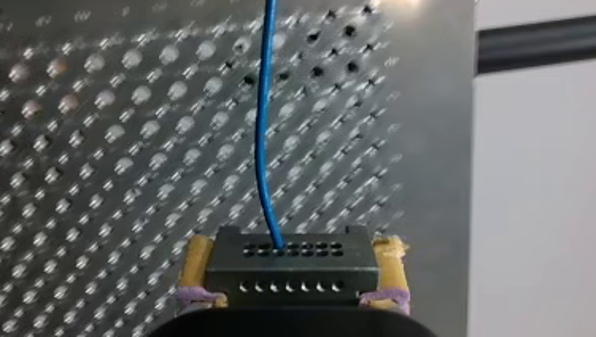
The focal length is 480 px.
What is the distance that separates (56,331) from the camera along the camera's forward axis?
315 mm

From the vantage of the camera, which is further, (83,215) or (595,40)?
(595,40)

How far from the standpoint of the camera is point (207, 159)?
284 millimetres

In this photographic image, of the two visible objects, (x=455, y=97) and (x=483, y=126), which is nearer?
(x=455, y=97)

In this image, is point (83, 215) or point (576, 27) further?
point (576, 27)

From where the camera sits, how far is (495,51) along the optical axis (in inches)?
12.24

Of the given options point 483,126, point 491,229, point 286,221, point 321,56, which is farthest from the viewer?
point 491,229

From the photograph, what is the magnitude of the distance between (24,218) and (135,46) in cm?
12.5

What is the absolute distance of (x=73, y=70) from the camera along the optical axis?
25.8 cm

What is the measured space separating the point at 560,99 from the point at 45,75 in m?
0.32

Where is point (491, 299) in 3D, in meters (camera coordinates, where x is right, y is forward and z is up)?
(0.152, 0.378, -0.103)

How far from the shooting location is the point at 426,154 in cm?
29.9

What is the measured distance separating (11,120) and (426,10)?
237mm

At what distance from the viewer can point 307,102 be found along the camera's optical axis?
0.916 feet

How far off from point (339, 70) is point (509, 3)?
4.85 inches

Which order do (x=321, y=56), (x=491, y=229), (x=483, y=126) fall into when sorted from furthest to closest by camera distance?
1. (x=491, y=229)
2. (x=483, y=126)
3. (x=321, y=56)

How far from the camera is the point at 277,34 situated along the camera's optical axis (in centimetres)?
26.4

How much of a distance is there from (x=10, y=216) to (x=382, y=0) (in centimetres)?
24.9

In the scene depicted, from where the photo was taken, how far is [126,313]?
12.44 inches

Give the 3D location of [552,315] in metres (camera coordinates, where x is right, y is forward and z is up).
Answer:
(0.206, 0.391, -0.120)

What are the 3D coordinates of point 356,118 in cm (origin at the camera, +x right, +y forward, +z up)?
(3.5, 28.6, 3.0)

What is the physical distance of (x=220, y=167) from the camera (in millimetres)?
287

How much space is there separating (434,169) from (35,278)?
26.2 centimetres
